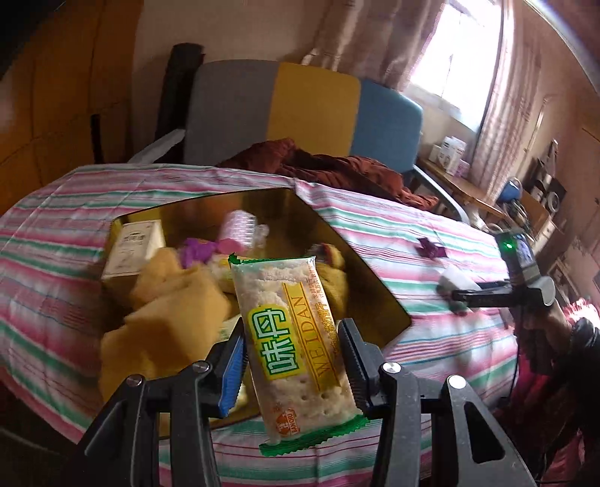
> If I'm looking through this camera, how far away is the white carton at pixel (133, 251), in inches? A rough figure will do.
8 in.
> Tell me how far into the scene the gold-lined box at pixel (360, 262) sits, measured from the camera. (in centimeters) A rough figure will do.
26 cm.
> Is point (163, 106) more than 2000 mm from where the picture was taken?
Nope.
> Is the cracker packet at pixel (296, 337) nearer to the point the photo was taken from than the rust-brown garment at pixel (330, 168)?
Yep.
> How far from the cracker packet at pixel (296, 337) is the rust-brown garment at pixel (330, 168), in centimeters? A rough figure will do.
63 cm.
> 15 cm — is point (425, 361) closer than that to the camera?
Nope.
